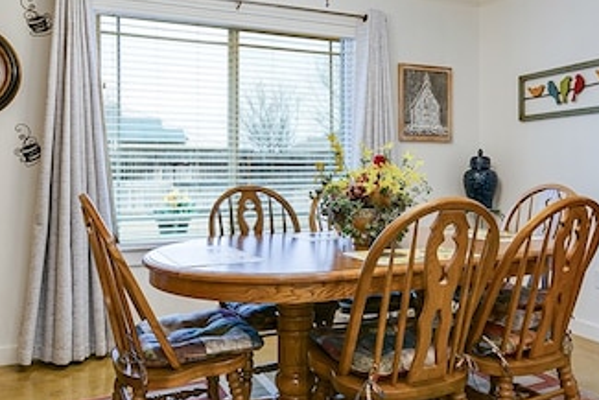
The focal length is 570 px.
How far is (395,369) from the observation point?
5.72 ft

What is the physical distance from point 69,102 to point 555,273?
259 centimetres

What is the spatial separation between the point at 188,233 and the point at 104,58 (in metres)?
1.22

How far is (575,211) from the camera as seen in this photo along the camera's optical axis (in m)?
1.90

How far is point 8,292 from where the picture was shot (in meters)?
3.25

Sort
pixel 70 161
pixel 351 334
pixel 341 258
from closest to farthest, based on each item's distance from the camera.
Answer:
pixel 351 334, pixel 341 258, pixel 70 161

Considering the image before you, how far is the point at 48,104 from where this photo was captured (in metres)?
3.13

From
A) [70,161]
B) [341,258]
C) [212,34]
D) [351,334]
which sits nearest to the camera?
[351,334]

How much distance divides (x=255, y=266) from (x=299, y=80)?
2356 mm

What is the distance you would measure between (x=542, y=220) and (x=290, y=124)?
2488mm

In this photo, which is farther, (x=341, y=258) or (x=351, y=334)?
(x=341, y=258)

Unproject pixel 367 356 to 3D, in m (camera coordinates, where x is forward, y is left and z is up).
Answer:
(1.86, -0.22, -0.50)

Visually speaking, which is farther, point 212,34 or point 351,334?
point 212,34

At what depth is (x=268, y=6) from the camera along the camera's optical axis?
12.3ft

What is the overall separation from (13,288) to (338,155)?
6.82 ft

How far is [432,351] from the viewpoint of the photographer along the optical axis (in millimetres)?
1855

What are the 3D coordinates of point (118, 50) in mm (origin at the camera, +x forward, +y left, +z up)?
(3504, 1123, 935)

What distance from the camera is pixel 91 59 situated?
3.21 metres

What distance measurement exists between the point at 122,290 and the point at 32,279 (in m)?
1.50

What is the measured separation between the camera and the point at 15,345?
10.7ft

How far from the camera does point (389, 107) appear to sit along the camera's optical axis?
4071 mm

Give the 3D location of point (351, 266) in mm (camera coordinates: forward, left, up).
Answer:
(1955, -177, -223)

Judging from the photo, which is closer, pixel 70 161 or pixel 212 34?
pixel 70 161
